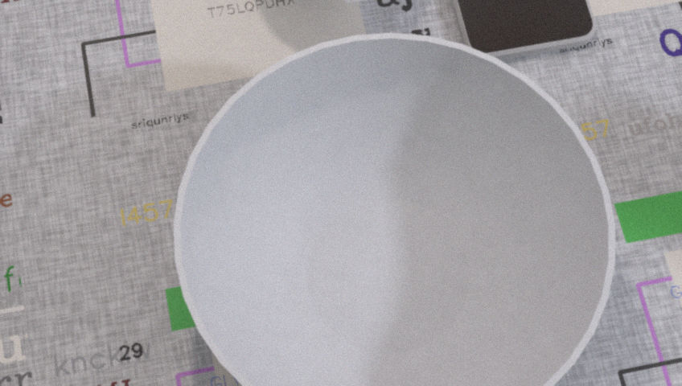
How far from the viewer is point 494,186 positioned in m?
0.62

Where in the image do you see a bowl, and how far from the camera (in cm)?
[394, 222], 62.8 cm

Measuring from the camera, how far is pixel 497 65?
1.937ft

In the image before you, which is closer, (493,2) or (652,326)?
(652,326)

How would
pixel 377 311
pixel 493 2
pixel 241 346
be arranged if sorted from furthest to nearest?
pixel 493 2 > pixel 377 311 > pixel 241 346

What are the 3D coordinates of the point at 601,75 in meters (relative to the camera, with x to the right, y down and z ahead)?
(0.137, -0.061, 0.666)

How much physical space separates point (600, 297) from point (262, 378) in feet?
0.50

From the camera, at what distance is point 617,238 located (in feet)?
2.07

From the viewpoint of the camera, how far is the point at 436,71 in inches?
23.96

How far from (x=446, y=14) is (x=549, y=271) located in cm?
16.2

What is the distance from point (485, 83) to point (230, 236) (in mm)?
141

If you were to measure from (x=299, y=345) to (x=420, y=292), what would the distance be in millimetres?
65

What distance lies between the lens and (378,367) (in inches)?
23.52

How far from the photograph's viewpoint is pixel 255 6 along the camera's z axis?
680 mm

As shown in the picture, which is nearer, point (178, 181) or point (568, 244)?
point (568, 244)

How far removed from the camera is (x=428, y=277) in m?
0.62

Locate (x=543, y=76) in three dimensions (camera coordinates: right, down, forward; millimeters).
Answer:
(106, -61, 666)

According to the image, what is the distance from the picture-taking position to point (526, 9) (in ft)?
2.21
